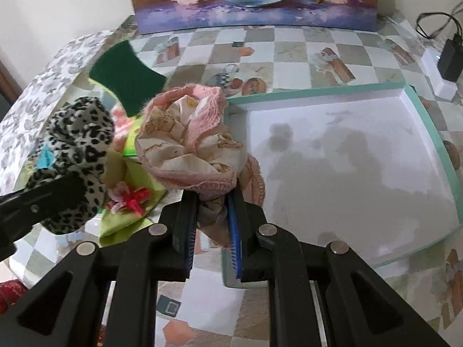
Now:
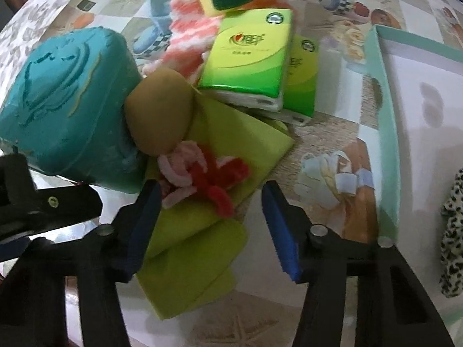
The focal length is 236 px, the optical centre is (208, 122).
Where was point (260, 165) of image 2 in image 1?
[155, 192]
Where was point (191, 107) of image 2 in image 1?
[123, 166]
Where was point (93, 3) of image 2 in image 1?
hidden
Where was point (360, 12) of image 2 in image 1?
[235, 86]
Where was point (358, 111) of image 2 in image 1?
hidden
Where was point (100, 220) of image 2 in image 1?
[85, 230]
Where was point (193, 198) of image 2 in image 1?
[126, 208]
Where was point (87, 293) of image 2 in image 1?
on the gripper
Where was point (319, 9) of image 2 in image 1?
hidden
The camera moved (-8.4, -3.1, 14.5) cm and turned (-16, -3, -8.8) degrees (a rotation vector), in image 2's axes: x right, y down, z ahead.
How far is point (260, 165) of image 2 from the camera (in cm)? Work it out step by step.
In image 1: (155, 192)
Lens distortion: small
Corrected for the turn = (155, 192) rotated by (16, 3, 8.8) degrees = (165, 117)
Parallax in x = 165 - 260 = -95 px
Pixels from centre = 165 - 208 = -43 px
Depth = (focal length * move right - pixels from centre * move ahead) / parallax = (236 * (-8.4) - (-43) * 14.5) / (-95) = (-1982.4 - (-623.5)) / (-95) = -1358.9 / (-95) = 14.3 cm
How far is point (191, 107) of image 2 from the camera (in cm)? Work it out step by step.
In image 1: (123, 166)
Lens distortion: too large to triangulate
Depth by eye ≈ 14.0 cm
